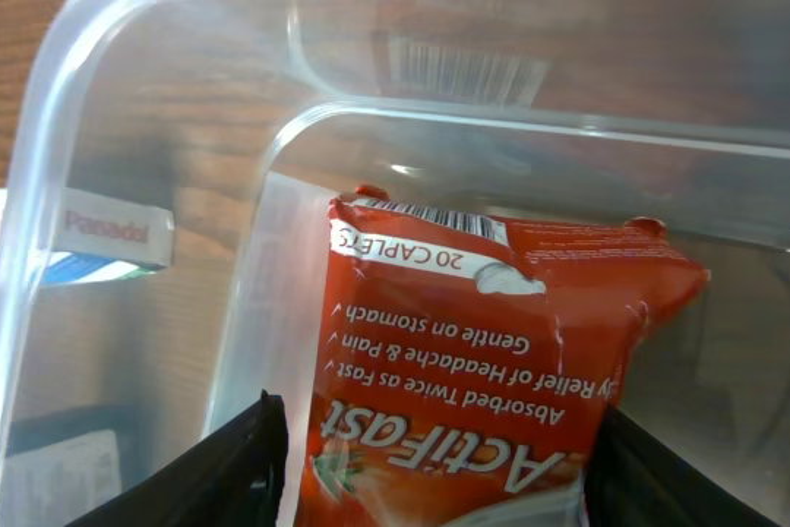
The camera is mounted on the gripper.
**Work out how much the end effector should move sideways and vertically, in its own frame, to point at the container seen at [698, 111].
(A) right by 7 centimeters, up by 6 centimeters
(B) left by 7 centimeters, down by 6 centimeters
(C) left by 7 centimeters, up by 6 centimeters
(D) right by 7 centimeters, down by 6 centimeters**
A

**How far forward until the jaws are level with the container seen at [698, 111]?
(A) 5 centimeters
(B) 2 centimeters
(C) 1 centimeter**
A

